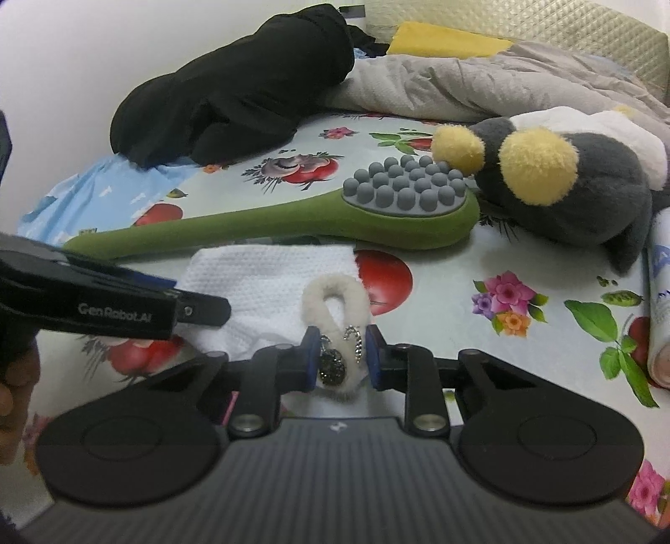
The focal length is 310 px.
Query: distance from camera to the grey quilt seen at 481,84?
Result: 39.8 cm
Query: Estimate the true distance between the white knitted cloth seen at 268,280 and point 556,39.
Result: 180.1 cm
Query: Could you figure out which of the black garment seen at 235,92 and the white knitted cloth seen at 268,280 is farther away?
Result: The black garment
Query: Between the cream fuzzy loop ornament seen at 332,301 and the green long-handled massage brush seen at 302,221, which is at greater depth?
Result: The green long-handled massage brush
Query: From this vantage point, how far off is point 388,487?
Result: 3.9 cm
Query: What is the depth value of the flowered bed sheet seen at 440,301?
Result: 19.9 cm
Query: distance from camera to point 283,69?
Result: 40.6 cm
